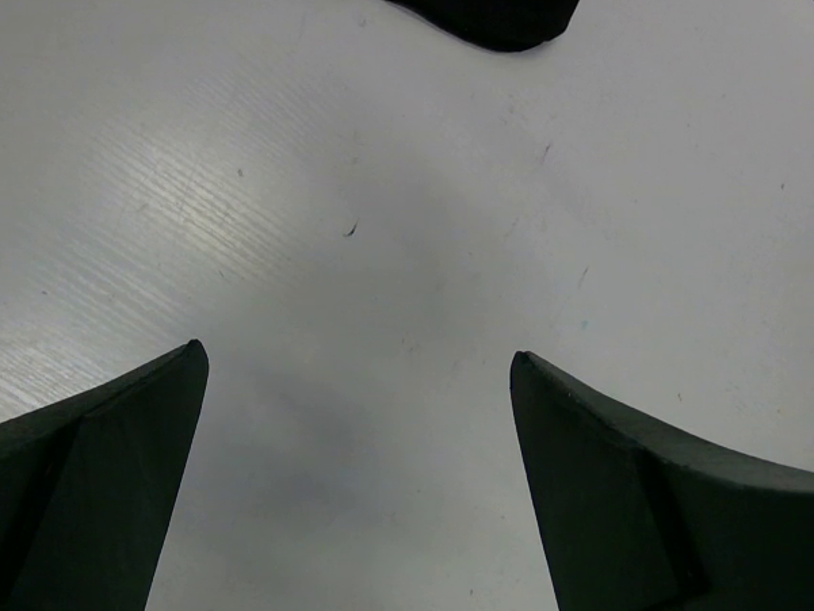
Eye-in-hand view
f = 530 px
Prompt: Would the black fabric at 505,10 remain out ahead of the end effector after it moves 5 in forward? True or false?
Response: True

Prompt: Lateral offset, tool tip to the black fabric at 505,10? [inches] Leave out the unit. Count left as positive.
Response: -3.2

